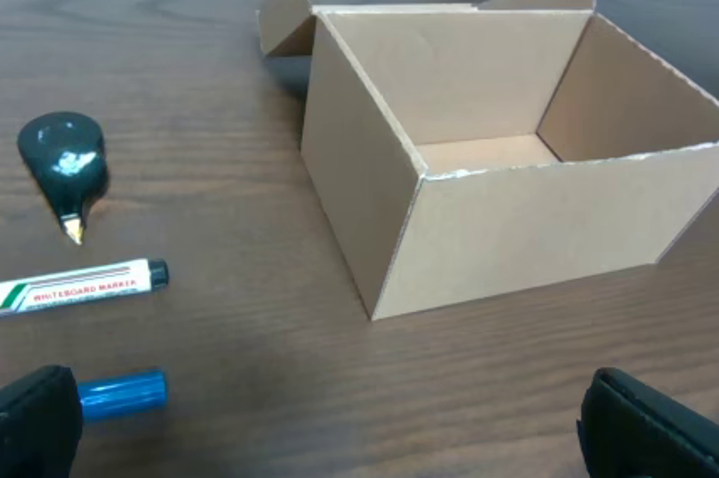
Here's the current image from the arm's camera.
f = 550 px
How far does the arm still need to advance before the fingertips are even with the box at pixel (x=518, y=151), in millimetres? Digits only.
306
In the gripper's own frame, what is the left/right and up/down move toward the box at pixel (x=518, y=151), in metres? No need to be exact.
right 0.14, then down 0.07
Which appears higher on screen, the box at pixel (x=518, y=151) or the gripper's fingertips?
the box at pixel (x=518, y=151)
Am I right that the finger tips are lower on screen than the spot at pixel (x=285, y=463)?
no
